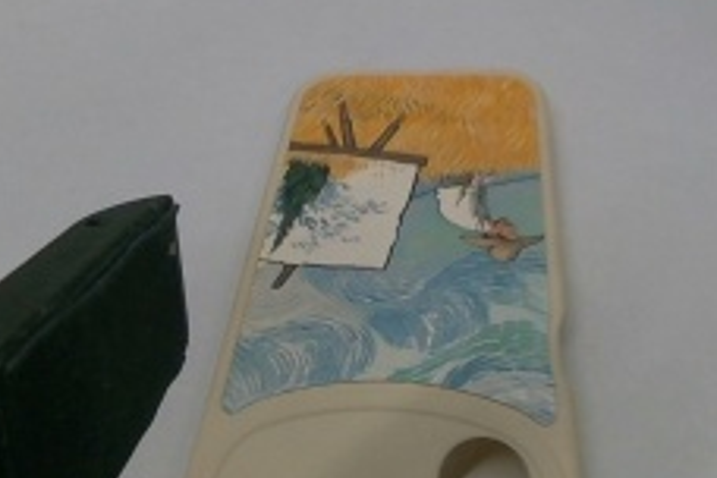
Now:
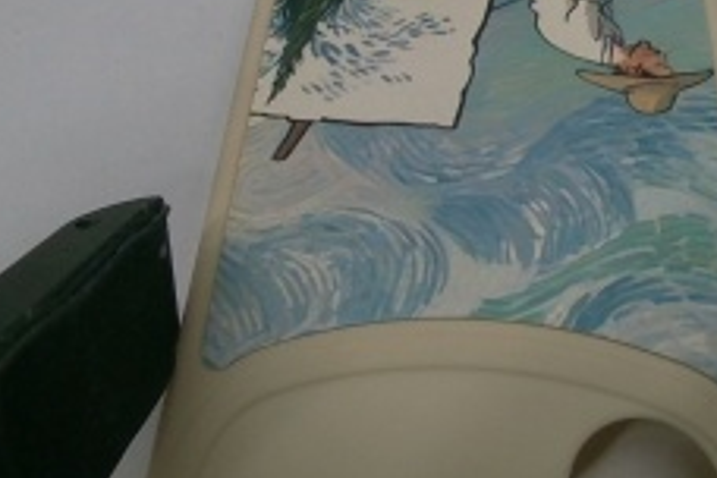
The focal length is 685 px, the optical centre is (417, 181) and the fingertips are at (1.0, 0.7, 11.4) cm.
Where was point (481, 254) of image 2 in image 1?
[396, 343]
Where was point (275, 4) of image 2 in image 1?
[277, 192]
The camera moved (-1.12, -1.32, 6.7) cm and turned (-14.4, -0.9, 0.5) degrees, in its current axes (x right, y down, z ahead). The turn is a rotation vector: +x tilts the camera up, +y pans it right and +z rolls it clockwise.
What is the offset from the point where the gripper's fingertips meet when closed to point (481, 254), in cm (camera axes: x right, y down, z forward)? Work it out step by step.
In image 1: (396, 343)
Lens distortion: small
Corrected for the turn = (396, 343) rotated by (14.4, 0.9, -0.5) degrees = (408, 168)
Parallax in y = 168 − 254 = -86 px
Pixels from centre = 168 − 181 = -13 px
Depth = (focal length × move down − pixels from centre × move ahead) / parallax = (685 × (-1.32) − (-13) × 6.7) / (-86) = (-904.2 − (-87.1)) / (-86) = -817.1 / (-86) = 9.5 cm
Right of the camera = (x − centre x) × depth / focal length = (481 − 417) × 9.5 / 685 = 0.9 cm
Down from the camera = (y − centre y) × depth / focal length = (254 − 181) × 9.5 / 685 = 1.0 cm
Offset = (right, down, depth) − fingertips = (0.9, 1.0, 9.5) − (1.0, 0.7, 11.4) = (-0.1, 0.3, -1.9) cm
Between the fingers? yes
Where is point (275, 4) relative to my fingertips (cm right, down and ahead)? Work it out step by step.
In image 1: (277, 192)
Lens distortion: small, but the point shifts too little to triangulate reliably
Depth by eye ≈ 12.1 cm
Right of the camera = (x − centre x) × depth / focal length = (275 − 417) × 12.1 / 685 = -2.5 cm
Down from the camera = (y − centre y) × depth / focal length = (4 − 181) × 12.1 / 685 = -3.1 cm
Offset = (right, down, depth) − fingertips = (-2.5, -3.1, 12.1) − (1.0, 0.7, 11.4) = (-3.5, -3.8, 0.7) cm
Between the fingers? no
